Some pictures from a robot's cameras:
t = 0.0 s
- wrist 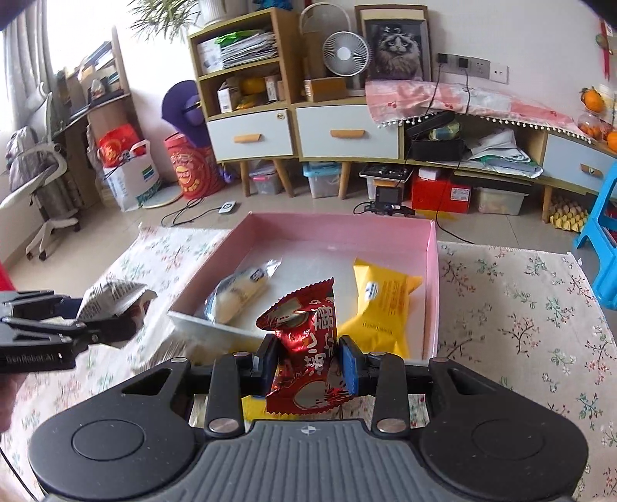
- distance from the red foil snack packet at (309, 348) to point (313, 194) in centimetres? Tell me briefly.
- That's roughly 111.0 cm.
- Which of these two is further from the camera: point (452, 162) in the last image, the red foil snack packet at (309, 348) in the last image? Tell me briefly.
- It would be point (452, 162) in the last image.
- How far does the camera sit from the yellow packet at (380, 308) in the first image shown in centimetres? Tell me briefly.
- It's 22.8 cm away.
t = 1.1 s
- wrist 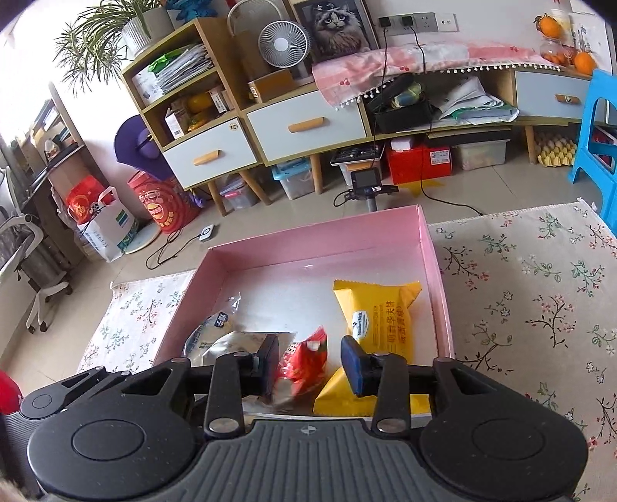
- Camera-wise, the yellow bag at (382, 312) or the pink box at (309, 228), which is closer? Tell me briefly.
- I'd say the yellow bag.
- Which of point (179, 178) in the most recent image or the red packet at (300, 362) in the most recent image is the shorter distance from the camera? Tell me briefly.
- The red packet at (300, 362) in the most recent image is closer to the camera.
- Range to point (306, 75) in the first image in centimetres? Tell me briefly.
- 91.1 cm.
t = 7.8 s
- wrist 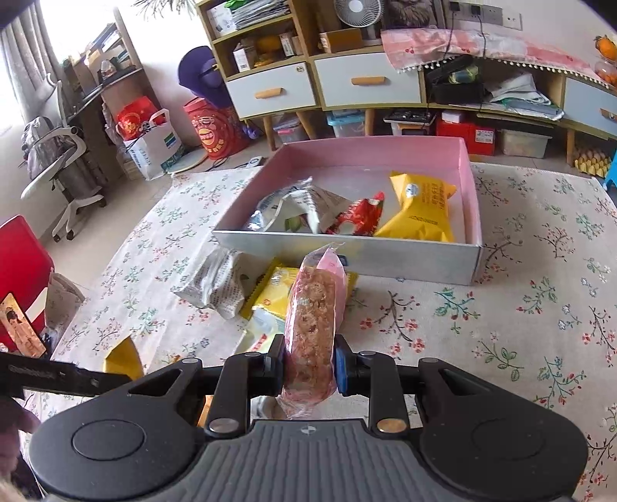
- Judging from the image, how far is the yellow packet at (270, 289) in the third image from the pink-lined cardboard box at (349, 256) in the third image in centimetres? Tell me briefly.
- approx 7.3 cm
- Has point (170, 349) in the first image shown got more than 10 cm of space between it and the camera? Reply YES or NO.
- YES
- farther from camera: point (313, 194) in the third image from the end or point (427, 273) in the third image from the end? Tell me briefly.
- Point (313, 194) in the third image from the end lies farther out.
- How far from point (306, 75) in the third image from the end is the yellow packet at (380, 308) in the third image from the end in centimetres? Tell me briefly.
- Best guess: 104.5 cm.
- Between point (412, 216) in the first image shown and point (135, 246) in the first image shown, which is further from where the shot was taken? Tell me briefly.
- Point (412, 216) in the first image shown.
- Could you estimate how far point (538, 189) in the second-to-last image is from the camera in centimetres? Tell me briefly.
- That's 70.9 cm.
